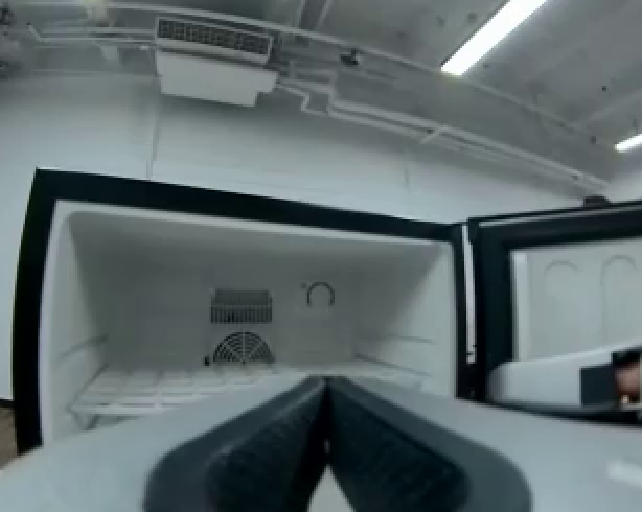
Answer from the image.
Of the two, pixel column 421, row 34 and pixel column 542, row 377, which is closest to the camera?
Checking pixel column 421, row 34 against pixel column 542, row 377, the one with less depth is pixel column 542, row 377.
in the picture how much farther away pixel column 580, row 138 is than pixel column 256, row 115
Behind pixel column 256, row 115, at a greater camera distance, sits pixel column 580, row 138, by 1.08 meters.
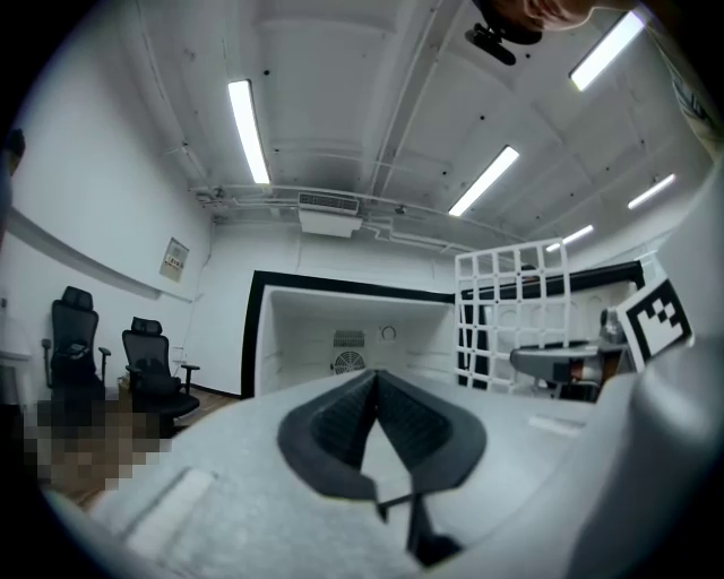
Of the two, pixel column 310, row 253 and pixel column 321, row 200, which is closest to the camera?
Checking pixel column 310, row 253 against pixel column 321, row 200, the one with less depth is pixel column 321, row 200.
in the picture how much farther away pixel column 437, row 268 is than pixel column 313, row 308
Behind pixel column 313, row 308, at a greater camera distance, sits pixel column 437, row 268, by 2.86 meters.
